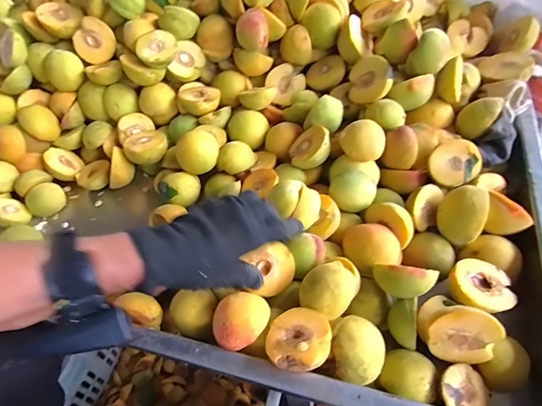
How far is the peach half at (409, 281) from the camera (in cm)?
35.5
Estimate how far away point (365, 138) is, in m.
0.43
